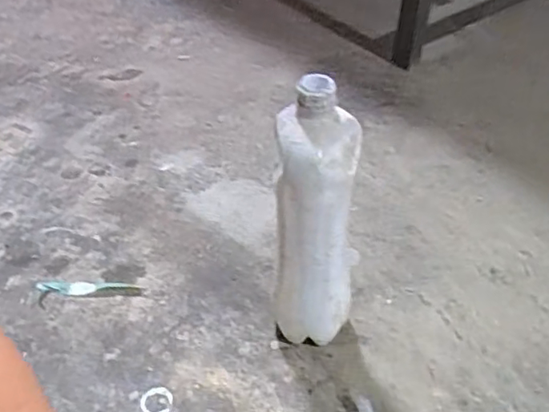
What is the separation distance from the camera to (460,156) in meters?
0.84

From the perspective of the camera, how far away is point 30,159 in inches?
31.44

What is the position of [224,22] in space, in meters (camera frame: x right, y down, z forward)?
(-0.098, -0.364, 1.130)

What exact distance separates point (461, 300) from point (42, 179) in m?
0.55

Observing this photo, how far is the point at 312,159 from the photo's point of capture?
430mm

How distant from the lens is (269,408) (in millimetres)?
539

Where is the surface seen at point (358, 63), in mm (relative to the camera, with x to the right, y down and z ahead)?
(154, -260, 1033)

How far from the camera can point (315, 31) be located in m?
1.15

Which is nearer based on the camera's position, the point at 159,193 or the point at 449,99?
the point at 159,193

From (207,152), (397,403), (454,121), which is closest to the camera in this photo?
(397,403)

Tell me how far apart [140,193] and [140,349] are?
24.0cm

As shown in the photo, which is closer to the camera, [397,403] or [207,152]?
[397,403]

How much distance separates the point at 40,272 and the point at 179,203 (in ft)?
0.61

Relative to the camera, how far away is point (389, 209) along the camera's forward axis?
2.426 ft

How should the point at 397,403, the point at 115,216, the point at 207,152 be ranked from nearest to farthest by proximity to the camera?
the point at 397,403 < the point at 115,216 < the point at 207,152

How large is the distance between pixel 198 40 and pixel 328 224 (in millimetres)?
661

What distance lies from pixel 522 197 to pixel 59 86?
0.73 m

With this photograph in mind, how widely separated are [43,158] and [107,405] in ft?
1.27

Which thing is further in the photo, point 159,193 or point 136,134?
point 136,134

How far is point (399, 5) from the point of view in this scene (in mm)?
1067

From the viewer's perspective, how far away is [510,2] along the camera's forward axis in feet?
4.03

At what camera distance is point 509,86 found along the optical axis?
1.03 meters

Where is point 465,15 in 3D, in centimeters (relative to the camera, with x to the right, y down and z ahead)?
(38.7, -38.6, 113.6)
